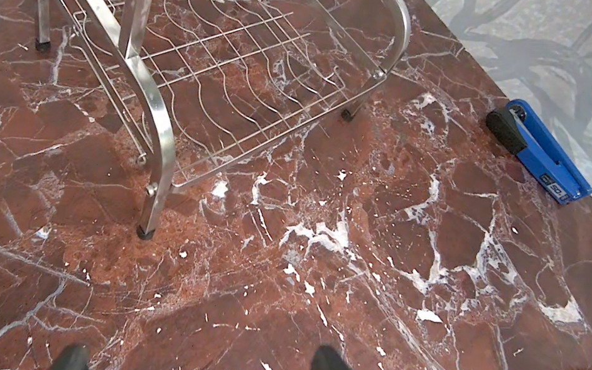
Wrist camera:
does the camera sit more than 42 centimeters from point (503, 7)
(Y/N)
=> Y
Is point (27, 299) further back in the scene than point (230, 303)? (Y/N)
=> N
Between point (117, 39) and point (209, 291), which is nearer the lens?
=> Between point (209, 291) and point (117, 39), the lens is nearest to point (117, 39).
